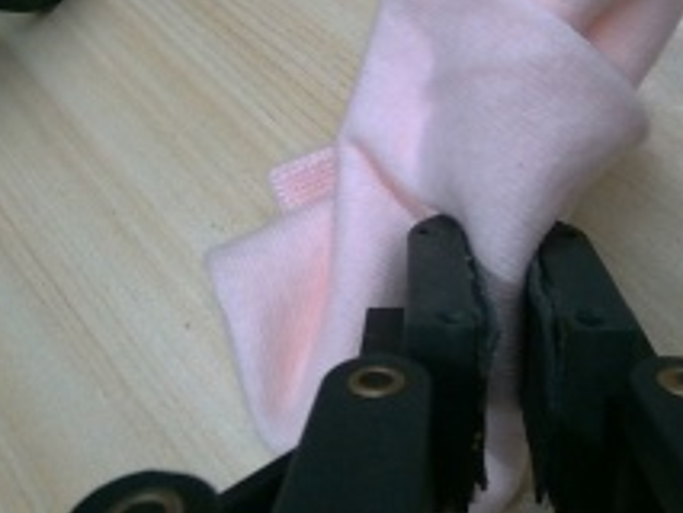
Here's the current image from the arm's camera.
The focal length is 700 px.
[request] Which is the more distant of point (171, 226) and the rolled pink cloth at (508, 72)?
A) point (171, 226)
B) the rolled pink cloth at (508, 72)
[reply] A) point (171, 226)
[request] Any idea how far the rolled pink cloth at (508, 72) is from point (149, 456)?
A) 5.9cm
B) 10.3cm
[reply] B) 10.3cm
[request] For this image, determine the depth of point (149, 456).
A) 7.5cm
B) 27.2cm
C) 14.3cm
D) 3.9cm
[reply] C) 14.3cm
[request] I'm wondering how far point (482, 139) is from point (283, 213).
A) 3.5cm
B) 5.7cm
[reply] B) 5.7cm
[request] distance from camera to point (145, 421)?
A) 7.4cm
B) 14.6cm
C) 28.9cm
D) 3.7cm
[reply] B) 14.6cm
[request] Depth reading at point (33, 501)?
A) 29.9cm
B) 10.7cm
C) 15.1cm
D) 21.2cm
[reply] C) 15.1cm
